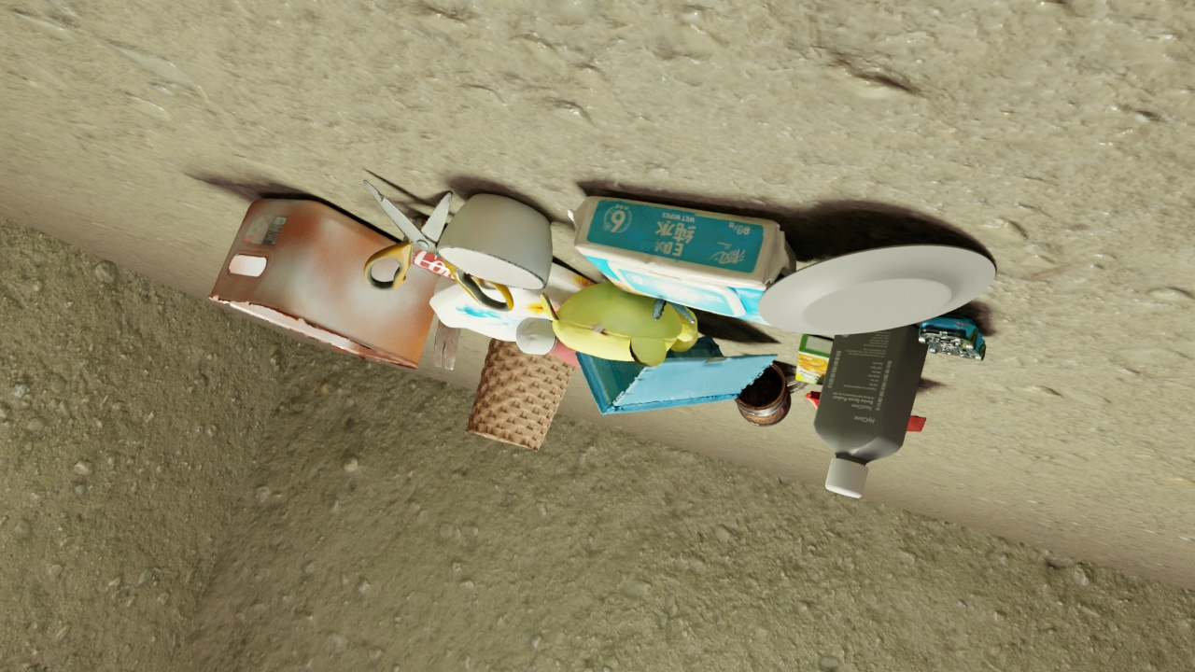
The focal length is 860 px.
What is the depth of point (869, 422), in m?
0.832
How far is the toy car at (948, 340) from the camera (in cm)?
77.4
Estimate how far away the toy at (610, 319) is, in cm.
90.9
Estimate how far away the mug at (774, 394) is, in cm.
121.9
